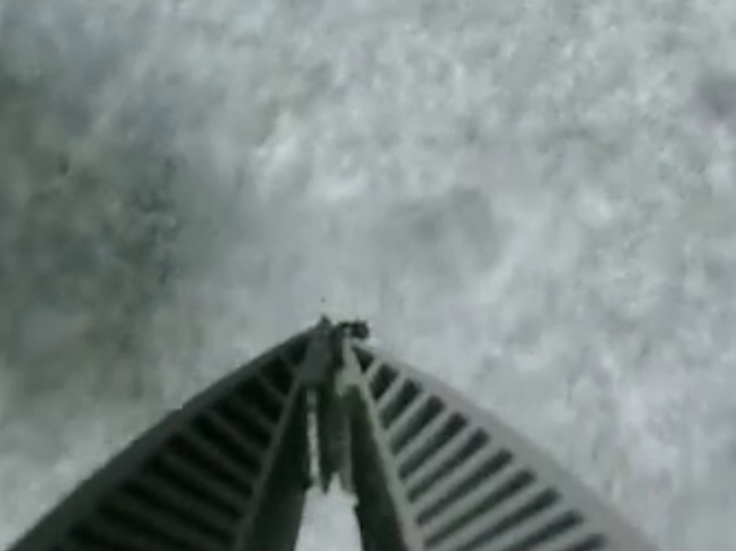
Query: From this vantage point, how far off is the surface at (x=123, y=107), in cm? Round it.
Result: about 15 cm
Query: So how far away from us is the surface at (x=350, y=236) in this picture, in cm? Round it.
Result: about 15 cm
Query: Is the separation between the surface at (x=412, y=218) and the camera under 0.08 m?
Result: nope
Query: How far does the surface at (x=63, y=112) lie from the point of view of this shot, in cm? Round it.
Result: about 15 cm
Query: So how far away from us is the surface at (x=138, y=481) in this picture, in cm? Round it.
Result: about 10 cm
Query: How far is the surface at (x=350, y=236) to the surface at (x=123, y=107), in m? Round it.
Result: about 0.04 m
